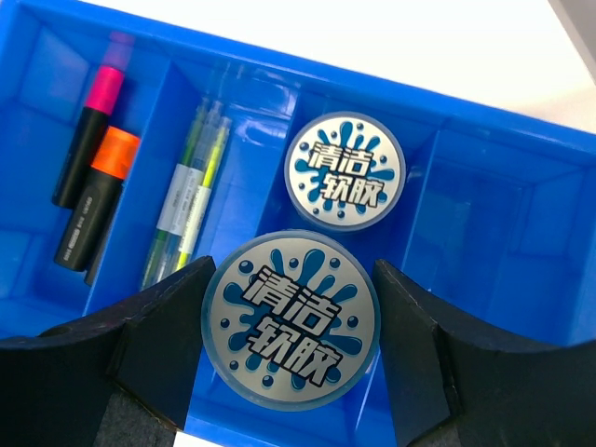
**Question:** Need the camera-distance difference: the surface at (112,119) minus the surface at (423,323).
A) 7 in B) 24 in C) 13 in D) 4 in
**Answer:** A

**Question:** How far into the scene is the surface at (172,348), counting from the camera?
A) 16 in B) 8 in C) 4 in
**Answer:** C

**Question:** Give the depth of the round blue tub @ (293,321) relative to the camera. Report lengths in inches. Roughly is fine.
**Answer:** 5 in

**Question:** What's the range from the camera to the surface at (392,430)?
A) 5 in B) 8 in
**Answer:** B

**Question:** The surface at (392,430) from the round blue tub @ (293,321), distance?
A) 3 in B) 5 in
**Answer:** B

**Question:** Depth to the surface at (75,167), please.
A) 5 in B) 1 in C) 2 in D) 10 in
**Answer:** D

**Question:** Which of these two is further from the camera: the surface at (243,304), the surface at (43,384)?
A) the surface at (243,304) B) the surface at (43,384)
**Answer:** A

